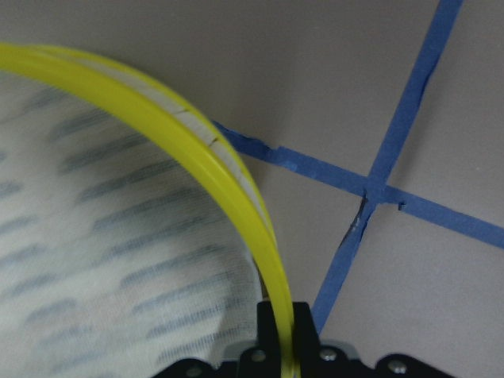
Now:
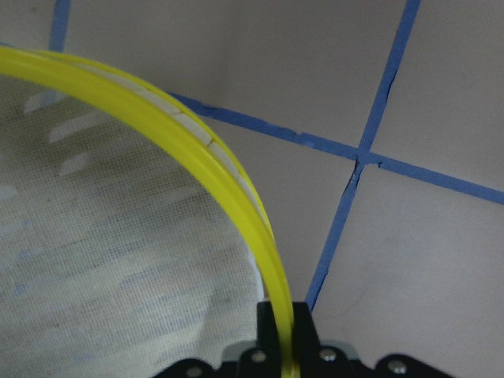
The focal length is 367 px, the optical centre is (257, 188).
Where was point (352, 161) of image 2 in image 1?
[357, 197]
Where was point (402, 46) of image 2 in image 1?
[450, 18]
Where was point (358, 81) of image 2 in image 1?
[374, 71]
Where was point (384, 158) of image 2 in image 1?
[409, 196]
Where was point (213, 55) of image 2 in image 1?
[145, 16]
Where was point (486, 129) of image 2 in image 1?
out of view
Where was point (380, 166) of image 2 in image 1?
[401, 208]
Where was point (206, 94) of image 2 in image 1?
hidden
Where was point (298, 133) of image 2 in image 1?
[274, 147]
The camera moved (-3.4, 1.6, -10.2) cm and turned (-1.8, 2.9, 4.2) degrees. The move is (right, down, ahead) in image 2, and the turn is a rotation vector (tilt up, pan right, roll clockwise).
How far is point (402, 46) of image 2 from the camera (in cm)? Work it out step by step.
In image 1: (450, 18)
Lens distortion: small
Without the rotation = (450, 18) rotated by (1.8, -2.9, -4.2) degrees = (417, -5)
Shift in y = -5 - 46 = -51 px
Pixels from centre = -5 - 188 = -193 px
Depth = (focal length × move down - pixels from centre × move ahead) / shift = (367 × 1.6 - (-193) × (-10.2)) / (-51) = (587.2 - 1968.6) / (-51) = -1381.4 / (-51) = 27.1 cm
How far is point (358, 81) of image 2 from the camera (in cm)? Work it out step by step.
In image 1: (374, 71)
Lens distortion: small
Without the rotation = (374, 71) rotated by (1.8, -2.9, -4.2) degrees = (346, 52)
Shift in y = 52 - 81 = -29 px
Pixels from centre = 52 - 188 = -136 px
Depth = (focal length × move down - pixels from centre × move ahead) / shift = (367 × 1.6 - (-136) × (-10.2)) / (-29) = (587.2 - 1387.2) / (-29) = -800 / (-29) = 27.6 cm
